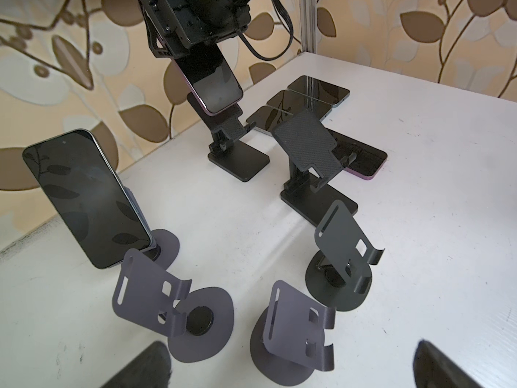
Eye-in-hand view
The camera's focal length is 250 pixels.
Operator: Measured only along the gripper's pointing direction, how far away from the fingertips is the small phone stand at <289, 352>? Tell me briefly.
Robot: 80 millimeters along the approach axis.
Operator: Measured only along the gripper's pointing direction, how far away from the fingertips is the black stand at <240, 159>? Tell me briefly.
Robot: 408 millimeters along the approach axis.
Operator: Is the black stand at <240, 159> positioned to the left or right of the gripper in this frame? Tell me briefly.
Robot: For the black stand at <240, 159>, it's left.
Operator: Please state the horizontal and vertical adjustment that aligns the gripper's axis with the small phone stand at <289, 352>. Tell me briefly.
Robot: It's 1 millimeter to the left and 109 millimeters down.
